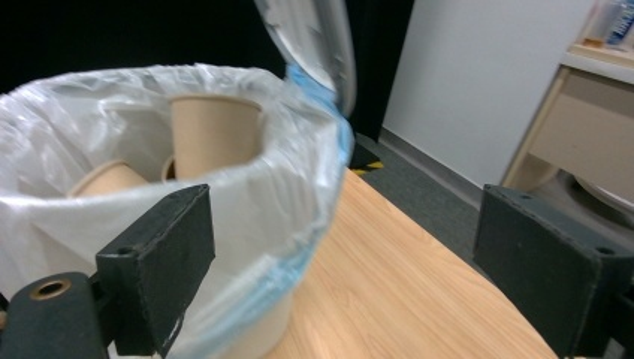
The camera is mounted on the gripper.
Along the camera's viewing axis, the point at [627, 102] is 1068 millimetres out.
Comparing how far the point at [559, 133] and the point at [56, 241] are from the camera, the nearer is the point at [56, 241].
The distance between the lens and the cups @ [213, 135] is 234 millimetres.
